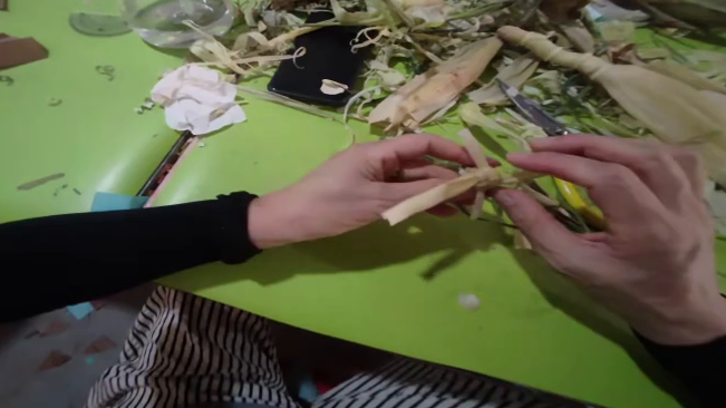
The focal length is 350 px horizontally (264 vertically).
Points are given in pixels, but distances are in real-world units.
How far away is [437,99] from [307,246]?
0.206 m

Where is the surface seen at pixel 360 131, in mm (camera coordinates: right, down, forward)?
(-2, -87, 315)

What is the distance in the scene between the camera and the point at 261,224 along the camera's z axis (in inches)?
7.92

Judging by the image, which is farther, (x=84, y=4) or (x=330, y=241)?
(x=84, y=4)

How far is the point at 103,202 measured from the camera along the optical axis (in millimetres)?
238

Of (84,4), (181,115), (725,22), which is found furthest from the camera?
(725,22)

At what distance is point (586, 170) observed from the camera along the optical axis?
0.190m

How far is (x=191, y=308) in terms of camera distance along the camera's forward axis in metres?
0.439

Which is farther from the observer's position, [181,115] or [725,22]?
[725,22]

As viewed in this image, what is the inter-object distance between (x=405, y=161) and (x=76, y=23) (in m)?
0.406

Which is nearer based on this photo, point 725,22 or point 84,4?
point 84,4

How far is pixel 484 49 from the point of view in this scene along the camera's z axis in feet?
1.099

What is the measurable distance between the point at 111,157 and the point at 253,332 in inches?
14.00

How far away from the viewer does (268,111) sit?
299mm

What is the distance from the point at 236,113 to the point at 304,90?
0.071 metres

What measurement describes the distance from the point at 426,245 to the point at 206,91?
0.817 ft

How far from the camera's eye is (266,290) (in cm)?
25.2

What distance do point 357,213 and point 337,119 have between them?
0.149m

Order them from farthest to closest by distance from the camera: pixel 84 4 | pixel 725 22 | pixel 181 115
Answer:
pixel 725 22, pixel 84 4, pixel 181 115

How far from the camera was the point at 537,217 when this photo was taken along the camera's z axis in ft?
0.739

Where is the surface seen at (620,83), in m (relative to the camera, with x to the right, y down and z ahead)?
(0.230, -0.149, 0.352)

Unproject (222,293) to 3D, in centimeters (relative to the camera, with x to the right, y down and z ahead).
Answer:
(-9.6, 7.9, 24.6)

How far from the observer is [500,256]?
0.983ft
